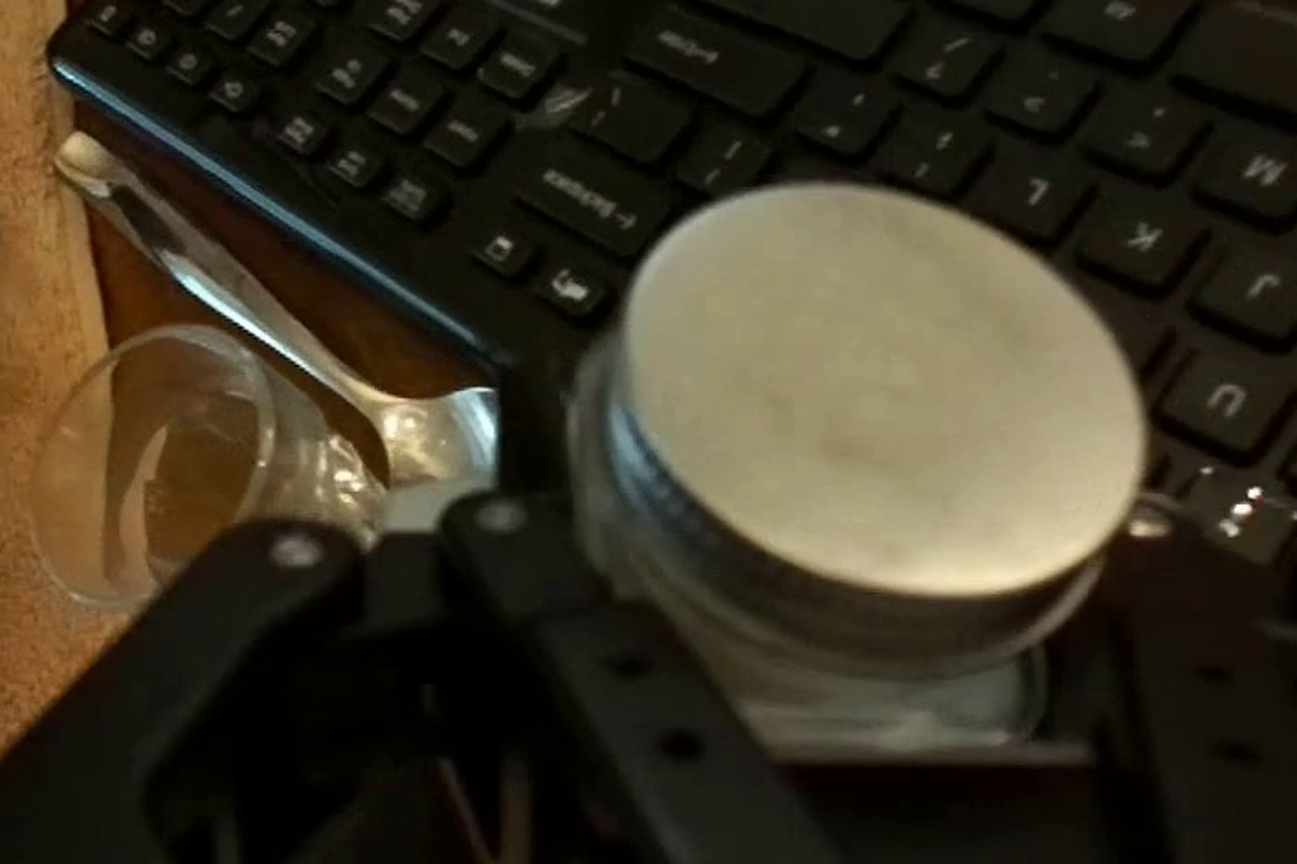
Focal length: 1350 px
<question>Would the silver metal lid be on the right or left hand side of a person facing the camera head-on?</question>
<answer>left</answer>
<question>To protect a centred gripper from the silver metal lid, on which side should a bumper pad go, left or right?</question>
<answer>right</answer>
